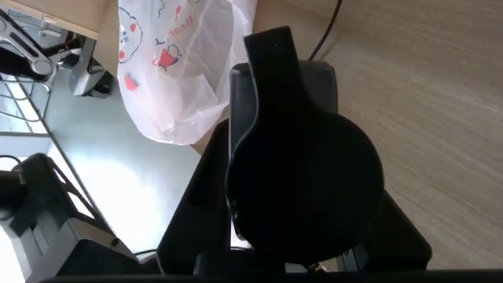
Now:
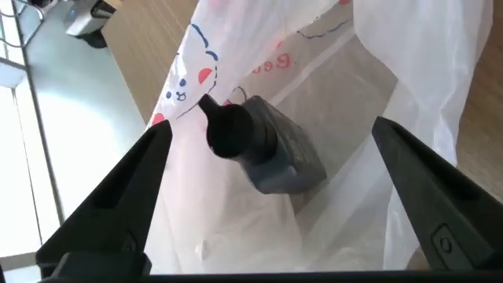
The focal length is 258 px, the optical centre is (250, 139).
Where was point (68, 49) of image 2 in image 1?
[78, 107]
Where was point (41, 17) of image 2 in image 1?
[48, 90]
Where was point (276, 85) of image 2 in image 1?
[188, 35]
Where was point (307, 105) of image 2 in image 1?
[205, 38]
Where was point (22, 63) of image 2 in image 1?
[45, 132]
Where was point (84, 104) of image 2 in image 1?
[103, 144]
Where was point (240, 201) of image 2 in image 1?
[186, 99]
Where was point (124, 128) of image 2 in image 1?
[140, 150]
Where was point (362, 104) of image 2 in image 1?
[225, 23]
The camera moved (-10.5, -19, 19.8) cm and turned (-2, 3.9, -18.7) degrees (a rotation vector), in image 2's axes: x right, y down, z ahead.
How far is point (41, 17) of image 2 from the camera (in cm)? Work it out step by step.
In image 1: (48, 90)
Lens distortion: small
Corrected for the turn = (48, 90) rotated by (2, -3.9, 18.7) degrees = (46, 8)
Disparity in y = 8 - 17 = -9 px, too small to triangulate
Estimated depth ≈ 235.7 cm
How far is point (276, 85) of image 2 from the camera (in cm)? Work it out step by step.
In image 1: (188, 35)
Lens distortion: small
Corrected for the turn = (188, 35) rotated by (2, -3.9, 18.7) degrees = (208, 5)
Disparity in y = 5 - 85 = -80 px
Pixels from centre = 5 - 139 = -134 px
Depth = (focal length · move down - pixels from centre · move ahead) / disparity = (258 · (-19) - (-134) · 19.8) / (-80) = (-4902 - (-2653.2)) / (-80) = -2248.8 / (-80) = 28.1 cm
